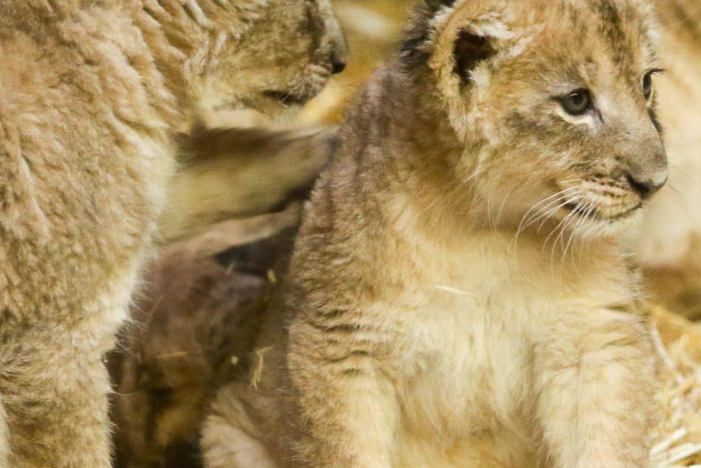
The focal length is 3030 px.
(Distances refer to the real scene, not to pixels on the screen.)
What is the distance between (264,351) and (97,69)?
4.18 ft

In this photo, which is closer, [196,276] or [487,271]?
[487,271]

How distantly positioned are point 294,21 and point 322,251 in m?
0.94

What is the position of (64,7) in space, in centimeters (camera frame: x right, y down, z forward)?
(-84, -66, 888)

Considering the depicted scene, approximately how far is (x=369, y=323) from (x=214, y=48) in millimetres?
1105

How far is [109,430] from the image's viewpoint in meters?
8.89

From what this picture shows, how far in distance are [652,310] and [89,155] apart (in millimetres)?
4691

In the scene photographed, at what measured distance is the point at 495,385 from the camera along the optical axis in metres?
8.69

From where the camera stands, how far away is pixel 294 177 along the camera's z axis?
418 inches

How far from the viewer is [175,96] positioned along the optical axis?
9.13 meters

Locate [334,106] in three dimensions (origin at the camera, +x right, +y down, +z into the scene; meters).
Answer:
(-0.08, -0.62, 14.71)

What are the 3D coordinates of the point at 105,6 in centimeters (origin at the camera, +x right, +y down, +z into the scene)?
(-72, -67, 889)

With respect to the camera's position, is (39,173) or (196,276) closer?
(39,173)

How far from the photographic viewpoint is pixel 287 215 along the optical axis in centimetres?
1066

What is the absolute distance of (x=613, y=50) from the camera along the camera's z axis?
816 cm

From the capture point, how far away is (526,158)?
8.16m

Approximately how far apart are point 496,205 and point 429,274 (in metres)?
0.31

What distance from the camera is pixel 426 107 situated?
828 centimetres

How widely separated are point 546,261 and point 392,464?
82 cm

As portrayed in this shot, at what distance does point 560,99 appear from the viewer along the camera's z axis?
813 cm

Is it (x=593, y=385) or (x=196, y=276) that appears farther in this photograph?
(x=196, y=276)
